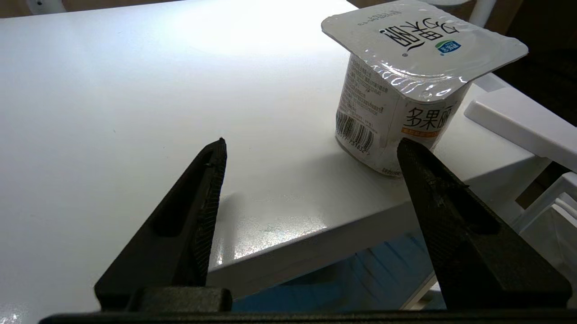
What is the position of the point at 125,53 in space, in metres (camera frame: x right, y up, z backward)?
(-0.136, 0.091, -0.241)

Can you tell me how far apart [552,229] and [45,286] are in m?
0.232

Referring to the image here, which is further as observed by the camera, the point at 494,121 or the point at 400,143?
the point at 494,121

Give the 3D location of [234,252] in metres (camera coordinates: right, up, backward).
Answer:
(-0.022, -0.037, -0.120)

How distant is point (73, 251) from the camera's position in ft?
0.382

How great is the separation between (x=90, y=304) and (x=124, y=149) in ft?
0.275

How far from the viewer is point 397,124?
128mm

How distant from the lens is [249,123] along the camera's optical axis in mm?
179

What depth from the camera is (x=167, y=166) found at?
0.152m

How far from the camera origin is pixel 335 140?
0.171m

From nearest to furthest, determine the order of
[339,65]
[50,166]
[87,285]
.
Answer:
[87,285], [50,166], [339,65]

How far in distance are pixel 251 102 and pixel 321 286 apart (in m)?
0.409

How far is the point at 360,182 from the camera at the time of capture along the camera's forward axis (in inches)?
5.85

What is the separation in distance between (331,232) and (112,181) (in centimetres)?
11.0

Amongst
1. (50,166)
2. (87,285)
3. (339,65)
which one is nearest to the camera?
(87,285)

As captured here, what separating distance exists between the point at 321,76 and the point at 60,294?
197mm

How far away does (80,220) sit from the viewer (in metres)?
0.127

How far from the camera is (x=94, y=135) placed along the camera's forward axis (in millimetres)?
168

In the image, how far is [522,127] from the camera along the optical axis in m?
0.163

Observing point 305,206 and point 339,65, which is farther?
point 339,65

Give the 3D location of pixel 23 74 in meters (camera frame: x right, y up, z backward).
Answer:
(-0.195, 0.065, -0.213)

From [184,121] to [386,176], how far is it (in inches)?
4.85
